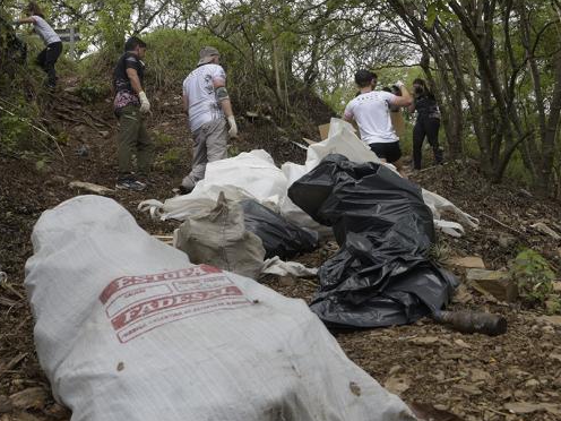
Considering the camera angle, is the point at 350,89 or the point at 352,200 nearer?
the point at 352,200

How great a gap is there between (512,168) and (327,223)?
26.3 feet

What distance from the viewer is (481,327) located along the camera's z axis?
274 cm

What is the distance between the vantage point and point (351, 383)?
1952mm

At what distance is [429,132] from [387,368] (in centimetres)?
699

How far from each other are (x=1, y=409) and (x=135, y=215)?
3314 mm

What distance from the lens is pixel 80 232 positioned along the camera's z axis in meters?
2.44

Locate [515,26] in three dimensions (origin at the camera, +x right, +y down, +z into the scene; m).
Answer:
(2.92, -2.29, 8.06)

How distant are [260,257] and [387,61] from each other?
9527mm

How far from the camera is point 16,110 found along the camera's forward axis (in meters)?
6.84

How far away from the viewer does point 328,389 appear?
1865 mm

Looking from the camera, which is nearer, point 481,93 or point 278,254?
point 278,254

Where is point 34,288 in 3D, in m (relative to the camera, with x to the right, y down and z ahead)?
(-0.88, 0.28, 2.32)

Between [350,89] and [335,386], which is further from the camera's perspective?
[350,89]

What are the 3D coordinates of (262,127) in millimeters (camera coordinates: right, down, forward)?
(-273, -1302, 10127)

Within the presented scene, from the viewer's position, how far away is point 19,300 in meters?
3.34

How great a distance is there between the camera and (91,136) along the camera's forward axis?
27.9 feet

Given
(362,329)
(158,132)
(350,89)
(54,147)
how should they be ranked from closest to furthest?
1. (362,329)
2. (54,147)
3. (158,132)
4. (350,89)

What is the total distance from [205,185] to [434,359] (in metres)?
2.91

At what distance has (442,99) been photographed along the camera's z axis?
861cm

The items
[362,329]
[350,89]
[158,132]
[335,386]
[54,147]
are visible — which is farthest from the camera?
[350,89]

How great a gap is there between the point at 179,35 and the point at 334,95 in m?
4.37

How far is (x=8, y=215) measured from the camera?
4624 millimetres
